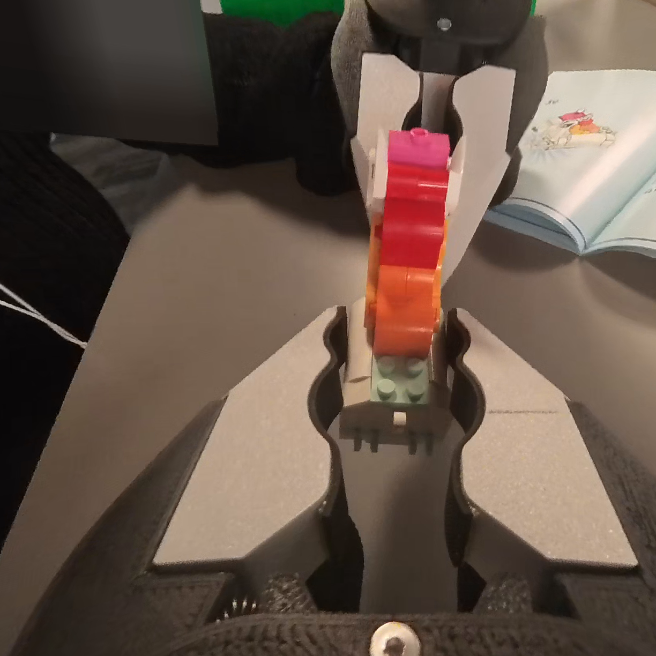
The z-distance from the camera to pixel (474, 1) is 0.184 meters.
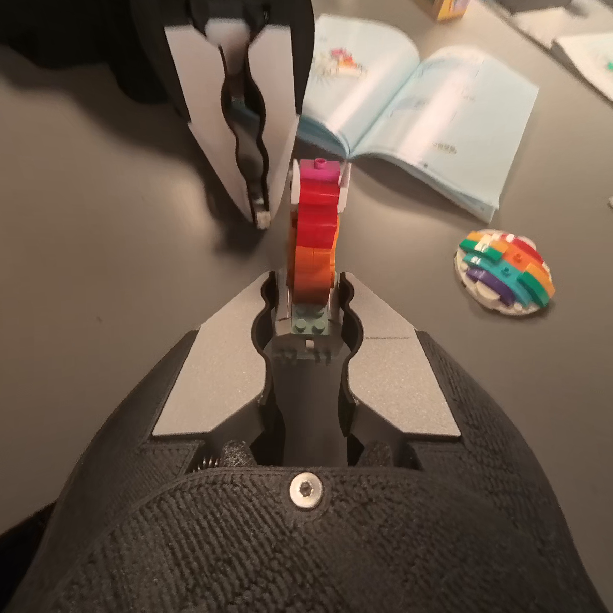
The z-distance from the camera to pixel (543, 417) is 0.152 meters.
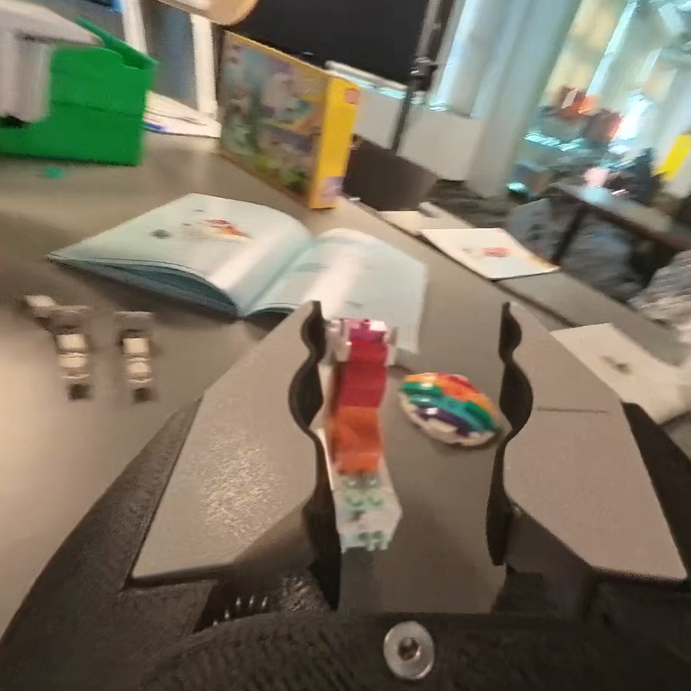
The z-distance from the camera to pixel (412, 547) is 0.188 meters.
